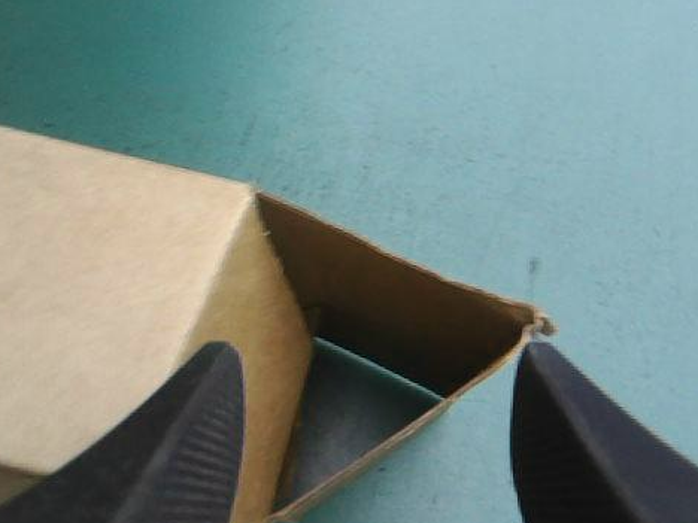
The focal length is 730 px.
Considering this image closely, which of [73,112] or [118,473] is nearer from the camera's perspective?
[118,473]

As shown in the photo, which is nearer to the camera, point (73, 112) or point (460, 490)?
point (460, 490)

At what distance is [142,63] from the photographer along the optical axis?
478mm

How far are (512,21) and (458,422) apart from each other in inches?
11.06

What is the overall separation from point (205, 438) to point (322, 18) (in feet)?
1.452

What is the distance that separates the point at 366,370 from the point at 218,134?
6.88 inches

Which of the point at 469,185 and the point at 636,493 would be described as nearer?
the point at 636,493

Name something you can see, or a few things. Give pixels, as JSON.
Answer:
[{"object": "wall", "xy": [70, 265]}]

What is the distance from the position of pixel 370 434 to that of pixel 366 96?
0.706ft

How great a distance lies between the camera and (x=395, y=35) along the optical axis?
49.8 centimetres

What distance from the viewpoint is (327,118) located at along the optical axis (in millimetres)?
470

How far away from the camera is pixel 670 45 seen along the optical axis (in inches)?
19.96

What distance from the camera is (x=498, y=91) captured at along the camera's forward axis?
48.4 cm

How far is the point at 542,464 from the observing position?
10.6 centimetres

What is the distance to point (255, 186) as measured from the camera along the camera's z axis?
450 mm

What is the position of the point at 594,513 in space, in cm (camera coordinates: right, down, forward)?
(2.8, 2.8, 8.6)

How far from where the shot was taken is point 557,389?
0.101 metres

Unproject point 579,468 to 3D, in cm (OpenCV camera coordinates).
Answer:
(2.8, 2.5, 9.1)
